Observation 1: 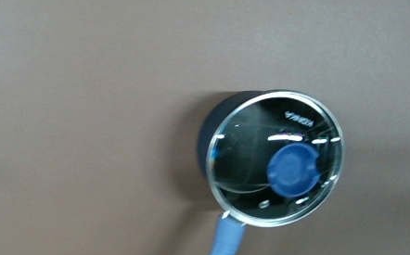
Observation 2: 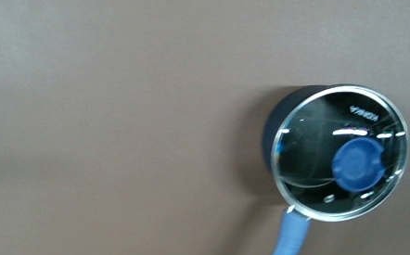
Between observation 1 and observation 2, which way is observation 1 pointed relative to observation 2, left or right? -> right
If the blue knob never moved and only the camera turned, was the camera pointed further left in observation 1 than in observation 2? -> no
